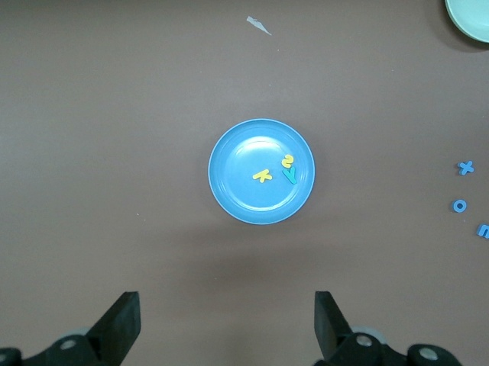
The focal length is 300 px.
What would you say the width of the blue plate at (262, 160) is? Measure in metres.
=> about 0.196 metres
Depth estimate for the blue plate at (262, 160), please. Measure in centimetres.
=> about 56.3 centimetres
